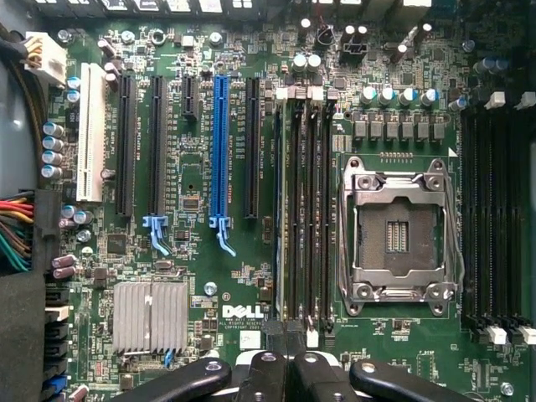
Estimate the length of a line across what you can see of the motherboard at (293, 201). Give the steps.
True size ≈ 30.8 cm
Edge pixels: (61, 201), (528, 201)
Size in pixels = 528 - 61 = 467 px
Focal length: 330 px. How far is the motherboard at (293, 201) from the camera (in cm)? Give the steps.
Depth = focal length · true size / size in pixels = 330 · 30.8 / 467 = 21.8 cm
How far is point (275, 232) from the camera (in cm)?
21.5
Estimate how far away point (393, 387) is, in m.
0.081
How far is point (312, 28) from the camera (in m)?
0.221
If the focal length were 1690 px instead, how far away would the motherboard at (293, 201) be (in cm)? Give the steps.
Depth = focal length · true size / size in pixels = 1690 · 30.8 / 467 = 111.5 cm
